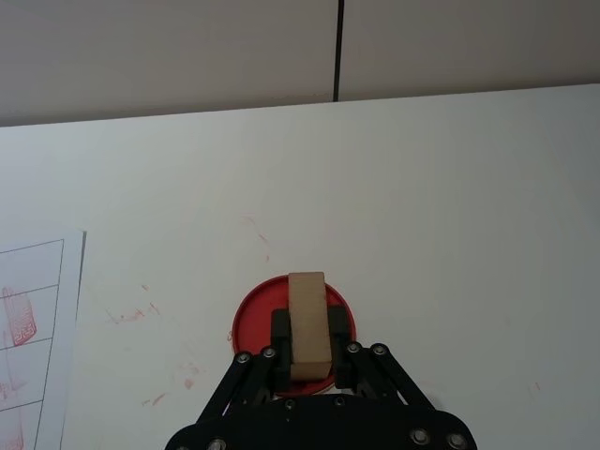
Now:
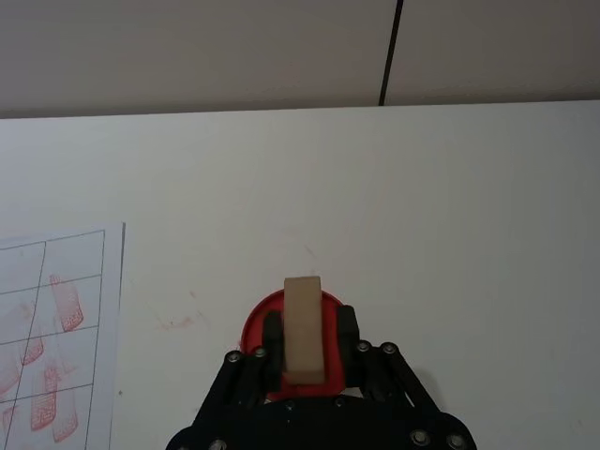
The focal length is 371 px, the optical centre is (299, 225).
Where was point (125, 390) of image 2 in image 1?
[78, 402]
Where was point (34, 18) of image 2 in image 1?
out of view
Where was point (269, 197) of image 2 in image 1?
[229, 196]
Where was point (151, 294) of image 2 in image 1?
[108, 300]
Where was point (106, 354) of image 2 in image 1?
[59, 366]
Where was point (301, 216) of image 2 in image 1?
[261, 211]
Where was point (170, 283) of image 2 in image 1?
[128, 288]
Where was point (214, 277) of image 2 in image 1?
[173, 278]
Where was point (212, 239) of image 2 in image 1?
[171, 241]
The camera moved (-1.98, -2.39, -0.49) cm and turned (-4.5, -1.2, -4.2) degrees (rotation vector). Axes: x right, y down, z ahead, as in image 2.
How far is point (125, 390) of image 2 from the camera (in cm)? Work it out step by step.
Match in image 1: (78, 402)
Lens distortion: small
Without the rotation = (78, 402) rotated by (4.5, 1.2, 4.2) degrees = (84, 350)
Disparity in x = 84 - 125 = -41 px
Pixels from centre = 84 - 299 = -215 px
Depth = (focal length * move right - pixels from centre * move ahead) / disparity = (371 * (-1.98) - (-215) * (-0.49)) / (-41) = (-734.58 - 105.35) / (-41) = -839.93 / (-41) = 20.5 cm
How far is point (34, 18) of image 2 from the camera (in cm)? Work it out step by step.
Match in image 1: out of view, so can't triangulate
Estimated depth ~ 24.9 cm
